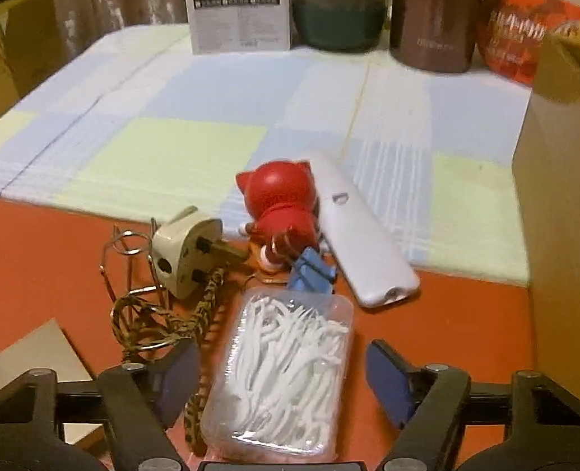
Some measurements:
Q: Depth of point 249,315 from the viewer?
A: ~20.4 cm
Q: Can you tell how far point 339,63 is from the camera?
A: ~48.1 cm
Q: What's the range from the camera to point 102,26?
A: ~143.9 cm
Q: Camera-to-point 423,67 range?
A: ~46.4 cm
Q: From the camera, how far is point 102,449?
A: ~16.3 cm
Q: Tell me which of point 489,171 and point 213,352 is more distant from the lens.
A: Point 489,171
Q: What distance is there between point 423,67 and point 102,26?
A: ~148.8 cm
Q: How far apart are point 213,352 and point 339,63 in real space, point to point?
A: ~39.2 cm
